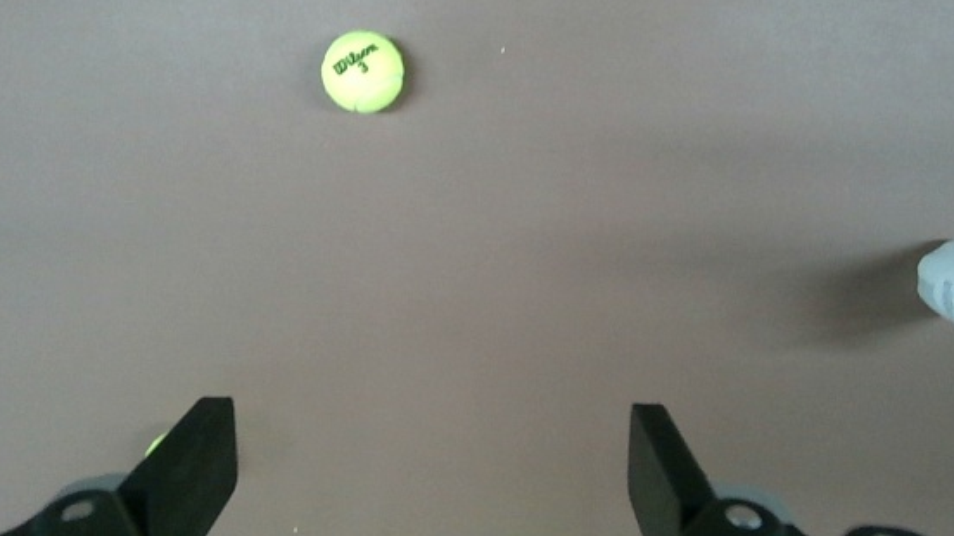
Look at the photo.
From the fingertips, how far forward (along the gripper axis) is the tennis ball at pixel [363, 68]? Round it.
39 centimeters
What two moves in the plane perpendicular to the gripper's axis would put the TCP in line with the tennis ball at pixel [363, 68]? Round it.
left by 8 centimeters, up by 12 centimeters
